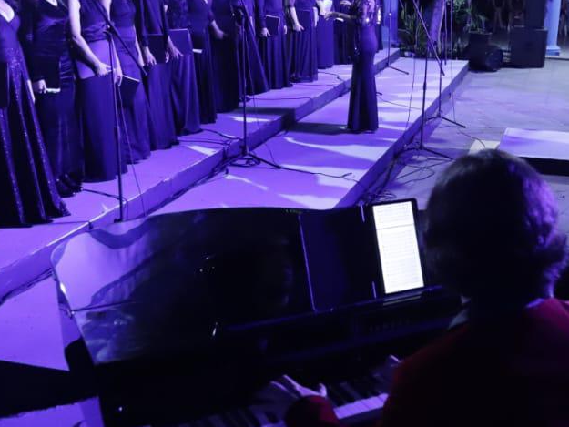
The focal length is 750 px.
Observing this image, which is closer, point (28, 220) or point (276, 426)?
point (276, 426)

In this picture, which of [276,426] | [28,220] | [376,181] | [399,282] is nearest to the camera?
[276,426]

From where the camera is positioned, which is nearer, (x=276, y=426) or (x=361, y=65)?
(x=276, y=426)

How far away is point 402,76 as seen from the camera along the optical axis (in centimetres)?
1114

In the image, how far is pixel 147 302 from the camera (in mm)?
2184

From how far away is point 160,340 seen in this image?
6.62 ft

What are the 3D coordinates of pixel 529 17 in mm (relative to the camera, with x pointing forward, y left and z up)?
(13405, -4480, 3595)

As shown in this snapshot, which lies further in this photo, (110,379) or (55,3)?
(55,3)

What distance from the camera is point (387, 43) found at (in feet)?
44.0

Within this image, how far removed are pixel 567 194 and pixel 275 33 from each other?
12.8ft

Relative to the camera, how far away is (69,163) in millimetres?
5159

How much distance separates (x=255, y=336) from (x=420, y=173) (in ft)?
16.7

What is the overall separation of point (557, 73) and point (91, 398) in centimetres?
1203

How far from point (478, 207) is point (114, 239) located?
1368 millimetres

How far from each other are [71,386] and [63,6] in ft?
8.14

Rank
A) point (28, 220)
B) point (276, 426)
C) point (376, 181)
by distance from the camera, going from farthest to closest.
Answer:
point (376, 181) > point (28, 220) > point (276, 426)

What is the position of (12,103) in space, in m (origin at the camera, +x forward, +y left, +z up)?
(4.41, 1.49, 0.61)

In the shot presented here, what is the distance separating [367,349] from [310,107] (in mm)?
6551

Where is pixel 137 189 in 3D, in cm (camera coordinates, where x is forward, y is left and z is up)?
(519, 96, 16)

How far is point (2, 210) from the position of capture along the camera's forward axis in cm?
450

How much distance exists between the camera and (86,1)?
5022 millimetres

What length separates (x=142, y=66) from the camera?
18.9 feet

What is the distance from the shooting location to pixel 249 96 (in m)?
8.37
